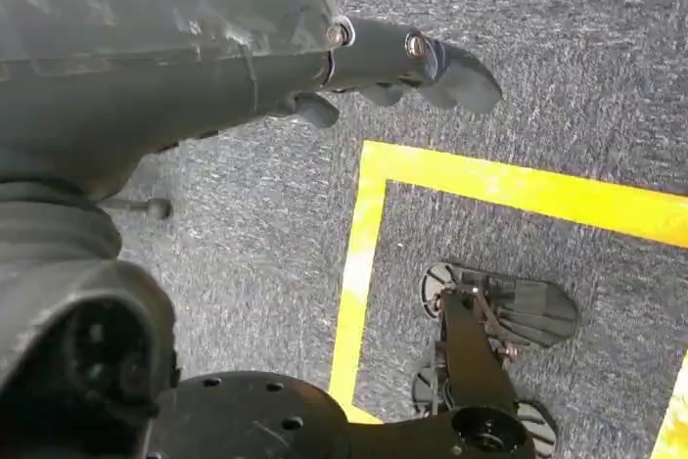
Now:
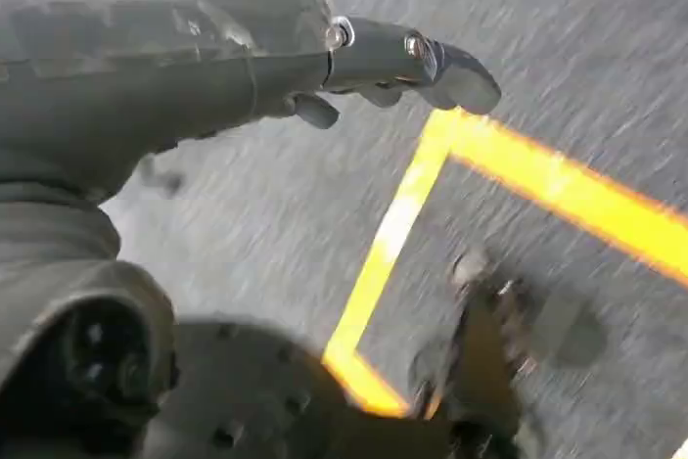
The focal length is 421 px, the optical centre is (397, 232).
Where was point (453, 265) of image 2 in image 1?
[422, 282]
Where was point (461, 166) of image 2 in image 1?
[403, 189]
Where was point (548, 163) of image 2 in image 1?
[478, 168]
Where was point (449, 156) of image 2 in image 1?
[389, 182]
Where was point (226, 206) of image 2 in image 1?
[188, 295]
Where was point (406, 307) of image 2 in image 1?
[391, 337]
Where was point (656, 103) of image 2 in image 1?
[552, 88]
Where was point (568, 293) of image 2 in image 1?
[532, 275]
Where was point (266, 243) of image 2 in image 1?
[238, 318]
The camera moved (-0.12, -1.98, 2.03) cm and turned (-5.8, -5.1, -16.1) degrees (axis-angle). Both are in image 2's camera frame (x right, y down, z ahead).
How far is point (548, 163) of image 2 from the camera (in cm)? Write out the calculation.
Match in image 1: (478, 168)
Lens distortion: small
Without the rotation = (478, 168) rotated by (5.8, 5.1, 16.1) degrees = (540, 154)
Shift in y = 154 - 163 = -9 px, too small to triangulate
Depth by eye: about 53.9 cm
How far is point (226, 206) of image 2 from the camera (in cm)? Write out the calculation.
Match in image 1: (188, 295)
Lens distortion: small
Without the rotation = (188, 295) rotated by (5.8, 5.1, 16.1) degrees = (230, 198)
Shift in y = 198 - 206 = -8 px, too small to triangulate
Depth by eye: about 98.1 cm
